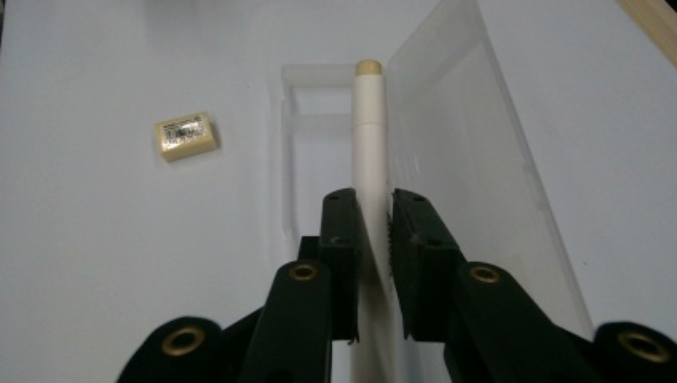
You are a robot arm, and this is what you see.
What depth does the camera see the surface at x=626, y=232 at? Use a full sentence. The camera's distance to the surface at x=626, y=232 comes out to 222 mm.
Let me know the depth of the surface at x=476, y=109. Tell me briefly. The surface at x=476, y=109 sits 165 mm from the camera.
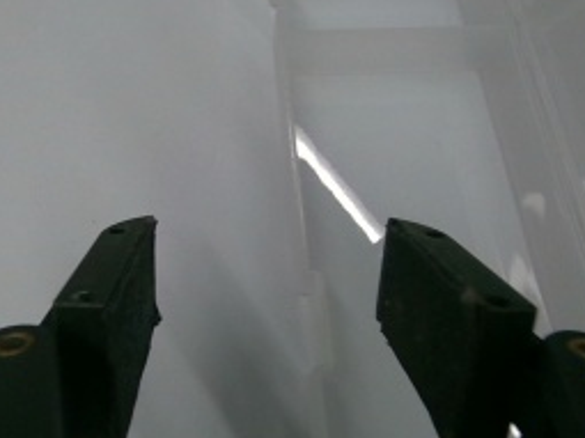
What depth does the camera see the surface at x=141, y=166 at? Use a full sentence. The camera's distance to the surface at x=141, y=166 comes out to 150 mm.
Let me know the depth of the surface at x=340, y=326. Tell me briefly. The surface at x=340, y=326 sits 140 mm from the camera.
